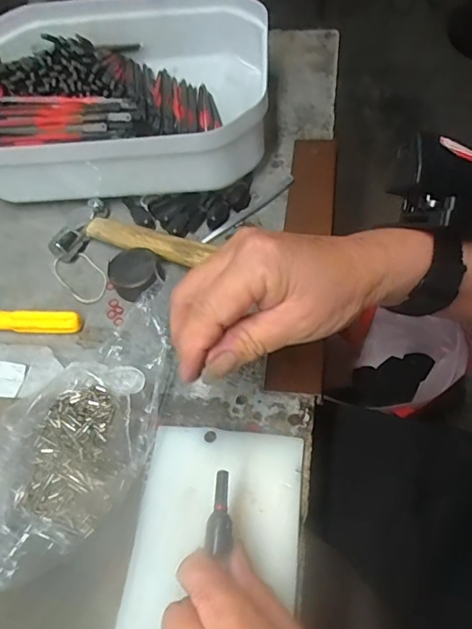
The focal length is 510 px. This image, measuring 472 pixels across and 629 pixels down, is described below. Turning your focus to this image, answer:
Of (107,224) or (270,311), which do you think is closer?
(270,311)

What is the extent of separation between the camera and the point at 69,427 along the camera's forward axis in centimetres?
32.9

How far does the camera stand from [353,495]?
38.0cm

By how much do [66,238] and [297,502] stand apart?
0.905 feet

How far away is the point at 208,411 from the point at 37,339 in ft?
0.479

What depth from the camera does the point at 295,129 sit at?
1.613 ft

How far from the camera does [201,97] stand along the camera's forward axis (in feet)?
1.748

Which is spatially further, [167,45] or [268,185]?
[167,45]

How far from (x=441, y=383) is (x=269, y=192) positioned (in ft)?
2.054

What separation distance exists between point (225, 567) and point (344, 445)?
8.47 inches

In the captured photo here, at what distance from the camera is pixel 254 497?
288 millimetres

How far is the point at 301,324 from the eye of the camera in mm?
243

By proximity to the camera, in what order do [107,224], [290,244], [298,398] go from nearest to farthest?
[290,244], [298,398], [107,224]

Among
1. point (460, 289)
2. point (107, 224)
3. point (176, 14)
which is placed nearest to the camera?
point (460, 289)

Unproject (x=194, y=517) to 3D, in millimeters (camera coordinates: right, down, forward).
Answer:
(-24, 119, 289)

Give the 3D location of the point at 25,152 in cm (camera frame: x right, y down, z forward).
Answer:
(-15.8, -12.2, 40.7)

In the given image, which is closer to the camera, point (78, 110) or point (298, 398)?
point (298, 398)

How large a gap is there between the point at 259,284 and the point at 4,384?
0.227 m

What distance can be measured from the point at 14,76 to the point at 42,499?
36.4cm

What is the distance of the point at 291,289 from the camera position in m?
0.237

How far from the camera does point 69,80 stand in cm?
46.7

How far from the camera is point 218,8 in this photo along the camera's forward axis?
51.2 cm

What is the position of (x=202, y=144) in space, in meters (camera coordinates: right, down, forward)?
(-0.025, -0.128, 0.397)
